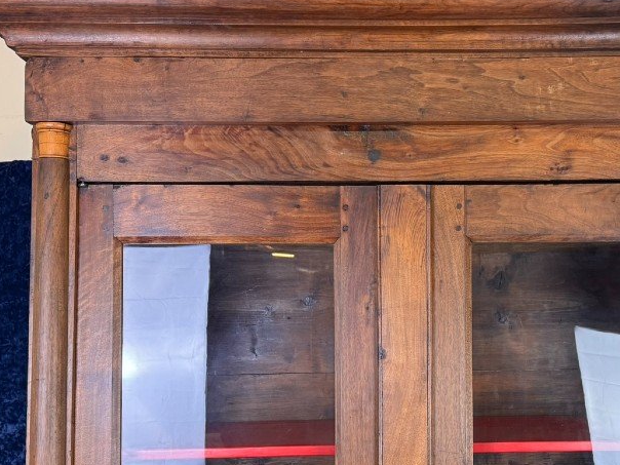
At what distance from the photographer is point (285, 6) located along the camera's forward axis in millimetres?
1393

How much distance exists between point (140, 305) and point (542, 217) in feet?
2.23

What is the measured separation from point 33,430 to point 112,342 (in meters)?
0.18

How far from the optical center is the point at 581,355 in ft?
4.61

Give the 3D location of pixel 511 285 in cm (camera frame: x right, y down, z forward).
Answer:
(34, 9, 142)

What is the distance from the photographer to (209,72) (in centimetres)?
147

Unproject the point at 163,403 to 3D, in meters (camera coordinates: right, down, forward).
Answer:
(-0.24, 0.28, 1.46)

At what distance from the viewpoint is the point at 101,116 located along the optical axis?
148 cm

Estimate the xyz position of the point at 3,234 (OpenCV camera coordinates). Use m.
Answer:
(-0.69, 0.01, 2.08)

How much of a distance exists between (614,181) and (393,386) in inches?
19.6

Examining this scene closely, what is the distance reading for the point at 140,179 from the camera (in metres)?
1.47

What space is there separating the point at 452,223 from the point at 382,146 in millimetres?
172

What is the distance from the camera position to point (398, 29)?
1424 millimetres

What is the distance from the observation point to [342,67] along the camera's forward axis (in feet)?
4.74

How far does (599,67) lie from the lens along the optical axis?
141 cm

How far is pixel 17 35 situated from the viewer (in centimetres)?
149

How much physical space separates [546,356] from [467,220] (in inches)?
10.4

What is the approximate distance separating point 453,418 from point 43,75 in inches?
34.4
